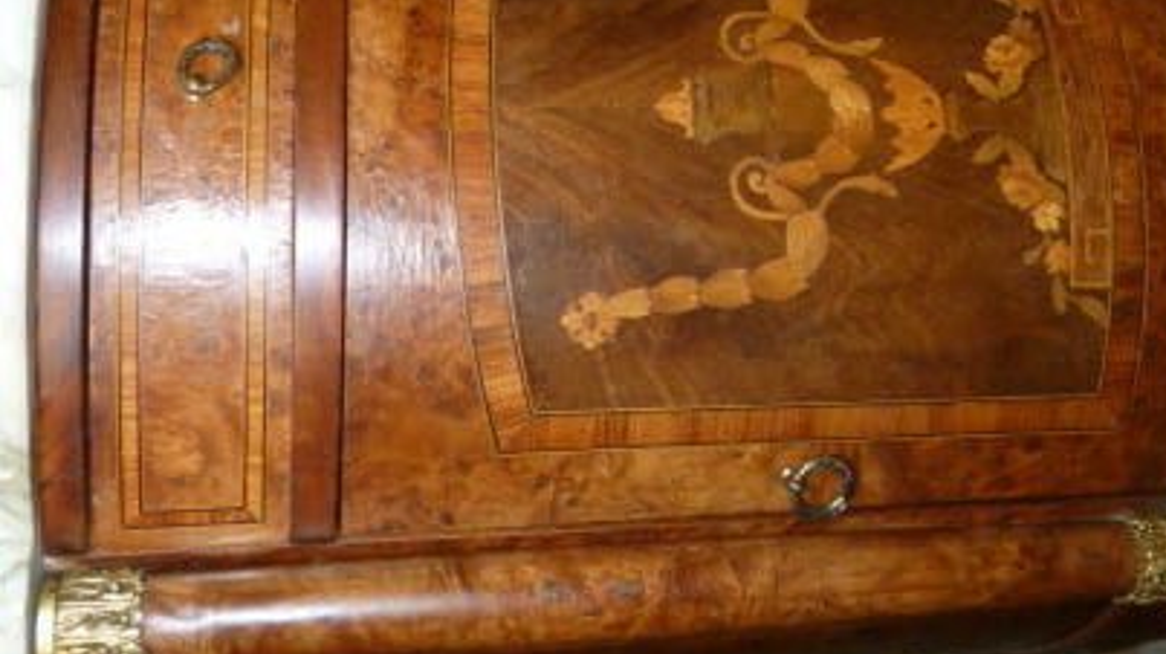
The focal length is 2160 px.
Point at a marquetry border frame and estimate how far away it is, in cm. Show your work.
Location: (733, 418)
Edges: (455, 175), (1138, 348)
Apparent size = √((1138 − 455)² + (348 − 175)²) = 705 px
True size ≈ 38.9 cm
Distance = focal length × true size / apparent size = 2160 × 38.9 / 705 = 119.2 cm
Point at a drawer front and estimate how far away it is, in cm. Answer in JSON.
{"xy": [195, 163], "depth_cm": 114.4}
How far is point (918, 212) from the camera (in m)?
1.233
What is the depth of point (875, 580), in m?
1.220
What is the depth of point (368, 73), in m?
1.176
